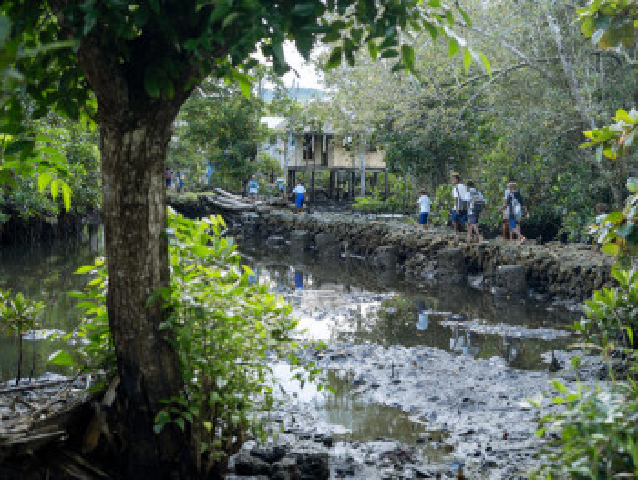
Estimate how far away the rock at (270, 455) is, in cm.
548.0
